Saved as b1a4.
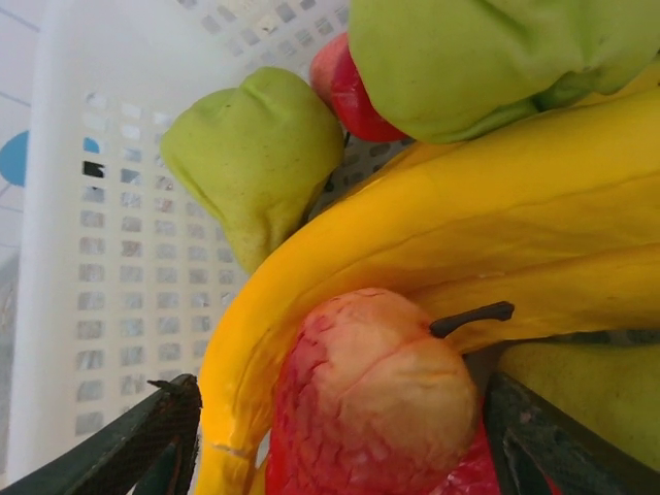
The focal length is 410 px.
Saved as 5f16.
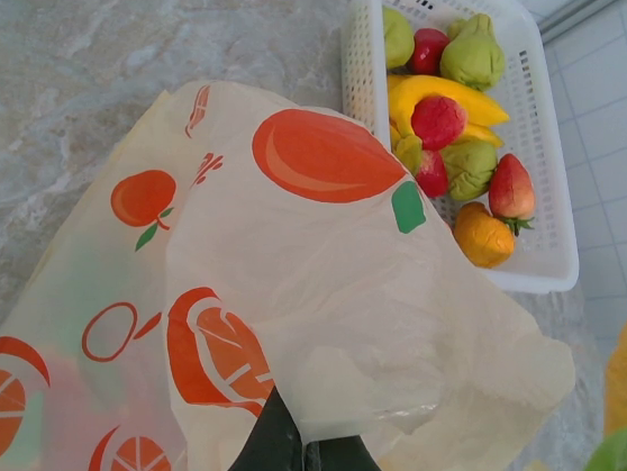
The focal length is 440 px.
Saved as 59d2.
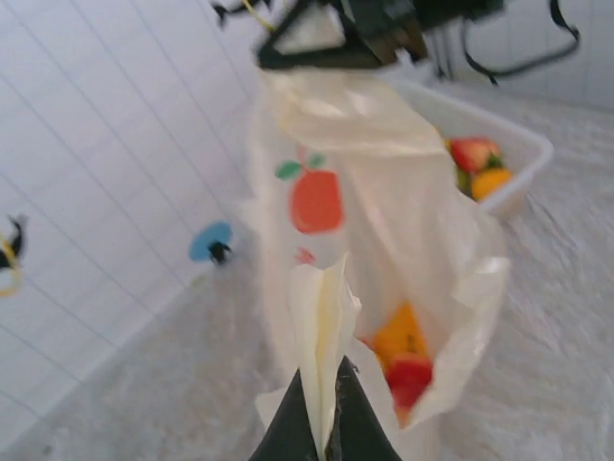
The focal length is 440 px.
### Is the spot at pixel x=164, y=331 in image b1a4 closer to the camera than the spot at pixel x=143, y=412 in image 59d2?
Yep.

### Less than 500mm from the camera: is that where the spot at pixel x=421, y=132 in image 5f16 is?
Yep.

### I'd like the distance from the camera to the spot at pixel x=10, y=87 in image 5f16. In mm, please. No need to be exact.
312mm.

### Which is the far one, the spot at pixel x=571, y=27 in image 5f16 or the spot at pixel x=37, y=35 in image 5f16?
The spot at pixel x=571, y=27 in image 5f16.

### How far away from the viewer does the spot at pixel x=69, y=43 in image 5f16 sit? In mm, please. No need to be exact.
342mm.

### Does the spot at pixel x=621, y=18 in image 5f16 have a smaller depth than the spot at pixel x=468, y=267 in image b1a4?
Nope.

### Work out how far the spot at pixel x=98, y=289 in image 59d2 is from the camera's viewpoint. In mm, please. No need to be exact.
692mm.

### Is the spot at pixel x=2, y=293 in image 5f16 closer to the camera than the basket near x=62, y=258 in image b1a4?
Nope.

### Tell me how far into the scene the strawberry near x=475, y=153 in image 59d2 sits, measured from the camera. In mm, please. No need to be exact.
602mm.

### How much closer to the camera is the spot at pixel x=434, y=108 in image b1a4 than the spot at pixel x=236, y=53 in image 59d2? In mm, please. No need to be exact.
598mm.

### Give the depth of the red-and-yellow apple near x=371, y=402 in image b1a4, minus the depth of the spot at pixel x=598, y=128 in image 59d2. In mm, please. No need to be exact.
-586mm.

